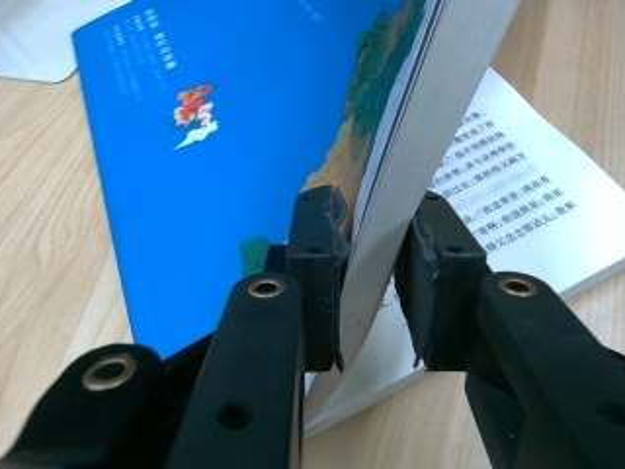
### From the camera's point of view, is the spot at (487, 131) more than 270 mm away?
no

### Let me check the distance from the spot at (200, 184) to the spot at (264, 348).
about 134 mm

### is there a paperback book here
yes

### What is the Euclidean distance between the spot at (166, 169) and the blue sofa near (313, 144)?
no blue sofa in view

